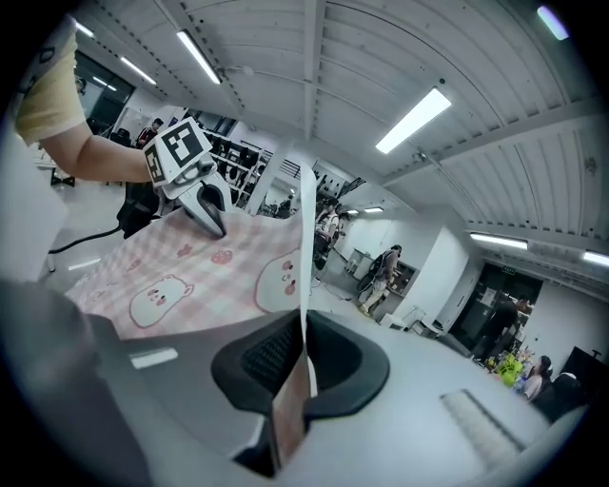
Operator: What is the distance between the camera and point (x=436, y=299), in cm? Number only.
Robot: 206.7
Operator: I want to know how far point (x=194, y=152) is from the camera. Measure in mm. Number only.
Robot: 150
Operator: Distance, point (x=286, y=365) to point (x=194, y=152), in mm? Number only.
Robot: 263
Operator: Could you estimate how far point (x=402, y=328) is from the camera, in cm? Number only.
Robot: 257.2
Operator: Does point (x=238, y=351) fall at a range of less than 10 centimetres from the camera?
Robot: Yes
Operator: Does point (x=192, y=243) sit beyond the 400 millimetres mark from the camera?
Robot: No
